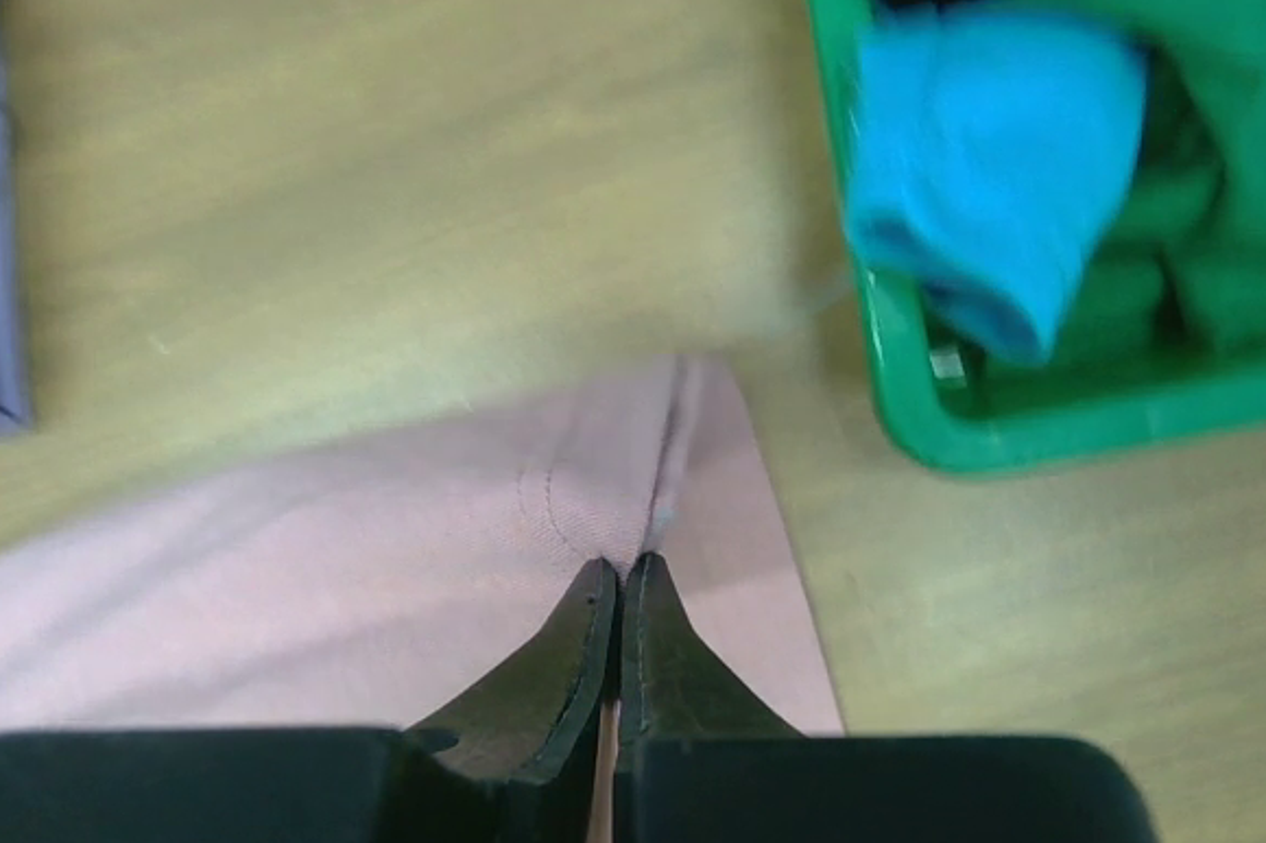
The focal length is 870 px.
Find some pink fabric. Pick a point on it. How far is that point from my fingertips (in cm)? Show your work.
Where the fingertips would meet: pixel (626, 576), depth ~ 14.9 cm
Pink fabric: pixel (339, 584), depth ~ 25.6 cm
Ahead = object depth - fingertip depth = 25.6 - 14.9 = 10.7 cm
Right of the fingertips ~ -8.9 cm
Down from the fingertips ~ 1.6 cm
Straight-line distance = sqrt(ahead**2 + right**2 + down**2) = sqrt(10.7**2 + (-8.9)**2 + 1.6**2) = 14.0 cm
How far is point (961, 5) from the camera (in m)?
0.154
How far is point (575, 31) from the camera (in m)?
0.229
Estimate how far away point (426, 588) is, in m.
0.255
